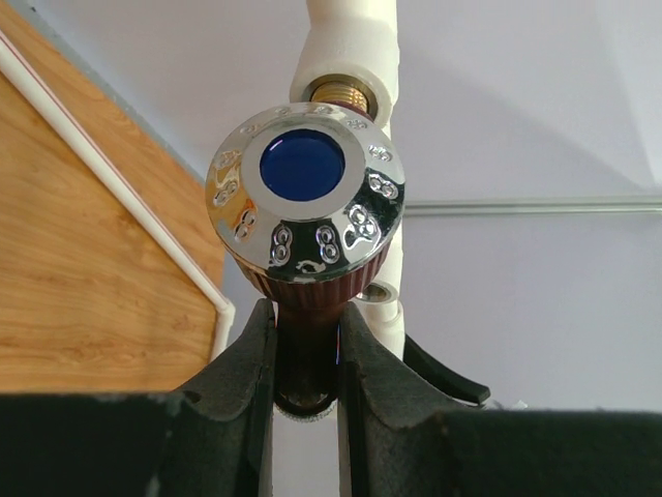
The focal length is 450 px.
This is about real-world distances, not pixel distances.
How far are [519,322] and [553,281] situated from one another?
115mm

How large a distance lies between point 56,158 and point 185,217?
32.0cm

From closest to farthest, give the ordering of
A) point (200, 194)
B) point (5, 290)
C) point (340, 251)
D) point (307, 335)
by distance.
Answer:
point (340, 251) → point (307, 335) → point (5, 290) → point (200, 194)

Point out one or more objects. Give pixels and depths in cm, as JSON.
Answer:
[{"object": "brown faucet", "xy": [308, 212], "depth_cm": 9.0}]

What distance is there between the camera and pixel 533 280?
0.95 meters

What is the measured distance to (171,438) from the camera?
4.0 centimetres

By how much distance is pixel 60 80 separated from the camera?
51.7 cm

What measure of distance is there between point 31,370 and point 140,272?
0.744 feet

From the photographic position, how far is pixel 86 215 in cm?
55.7

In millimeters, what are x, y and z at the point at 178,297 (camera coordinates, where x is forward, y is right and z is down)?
(789, -274, 88)

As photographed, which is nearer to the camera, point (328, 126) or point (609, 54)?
point (328, 126)

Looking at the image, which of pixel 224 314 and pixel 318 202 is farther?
pixel 224 314

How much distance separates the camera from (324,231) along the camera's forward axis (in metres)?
0.09

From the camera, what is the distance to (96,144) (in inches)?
22.05

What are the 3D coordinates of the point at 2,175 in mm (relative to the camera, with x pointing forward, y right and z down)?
(438, -334, -74)

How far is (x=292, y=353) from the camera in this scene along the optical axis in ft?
0.39

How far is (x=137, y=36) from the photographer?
53.5 centimetres

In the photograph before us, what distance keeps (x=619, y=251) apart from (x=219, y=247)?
2.762 ft
